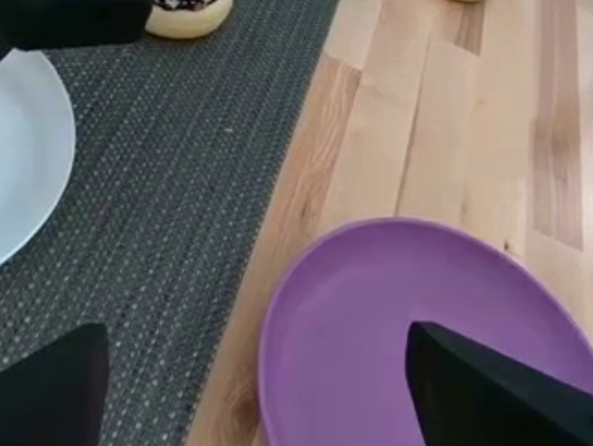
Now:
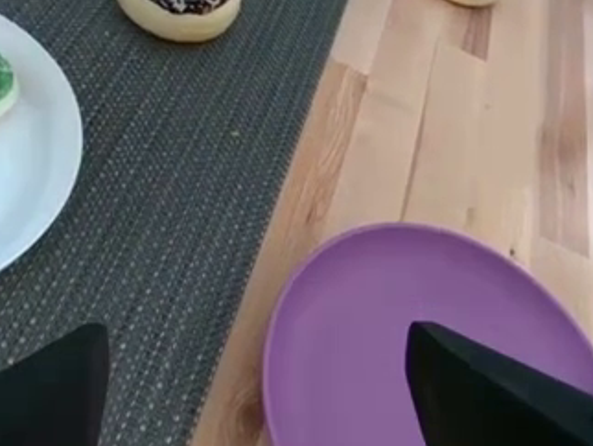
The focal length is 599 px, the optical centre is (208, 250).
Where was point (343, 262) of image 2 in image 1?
[338, 258]
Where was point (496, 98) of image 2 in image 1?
[489, 93]
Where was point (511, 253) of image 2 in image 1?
[505, 247]
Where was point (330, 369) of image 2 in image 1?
[325, 365]
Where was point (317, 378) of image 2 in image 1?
[313, 374]
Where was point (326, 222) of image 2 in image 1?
[321, 217]
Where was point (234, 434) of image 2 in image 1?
[230, 430]
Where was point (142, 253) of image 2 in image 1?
[136, 251]
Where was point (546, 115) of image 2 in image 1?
[539, 109]
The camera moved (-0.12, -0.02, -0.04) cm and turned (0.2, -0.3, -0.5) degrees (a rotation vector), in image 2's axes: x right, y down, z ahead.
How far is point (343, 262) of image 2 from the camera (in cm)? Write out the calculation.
Match in image 1: (338, 258)
Lens distortion: small
With the camera's turn undone = (338, 258) rotated by (-0.2, 0.3, 0.5) degrees = (341, 261)
Parallax in x = 341 - 343 = -2 px, too small to triangulate
Depth ≈ 31.4 cm
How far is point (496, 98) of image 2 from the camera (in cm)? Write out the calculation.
Match in image 1: (489, 93)
Lens distortion: small
With the camera's turn undone = (489, 93) rotated by (-0.2, 0.3, 0.5) degrees = (494, 97)
Parallax in x = 494 - 496 = -2 px, too small to triangulate
Depth ≈ 44.7 cm
